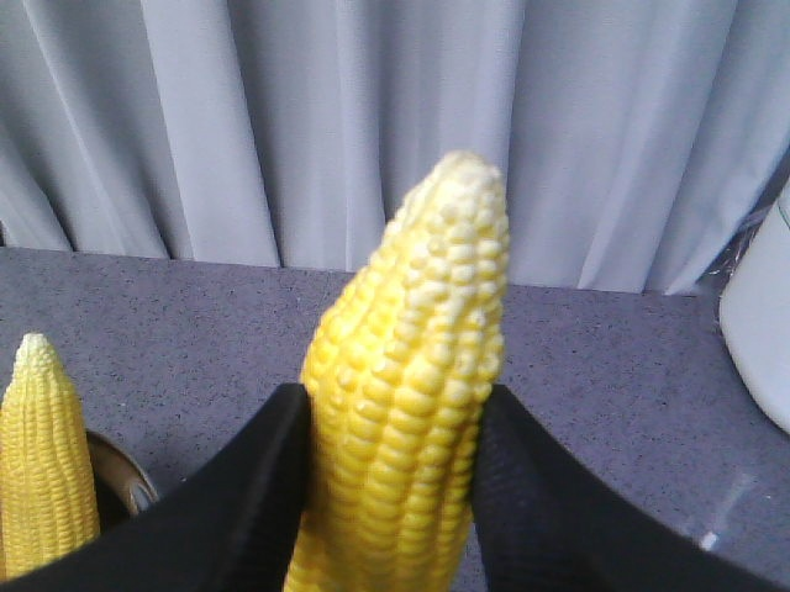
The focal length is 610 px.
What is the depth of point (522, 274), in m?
0.688
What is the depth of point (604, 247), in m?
0.637
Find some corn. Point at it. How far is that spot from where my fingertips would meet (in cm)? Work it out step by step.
Where the fingertips would meet: pixel (394, 429), depth ≈ 12.0 cm
Corn: pixel (404, 358), depth ≈ 10.2 cm
Ahead = object depth − fingertip depth = 10.2 − 12.0 = -1.8 cm
Right of the fingertips ≈ 0.2 cm
Down from the fingertips ≈ -1.7 cm
Distance = √(ahead² + right² + down²) = √((-1.8)² + 0.2² + (-1.7)²) = 2.5 cm
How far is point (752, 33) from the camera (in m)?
0.491
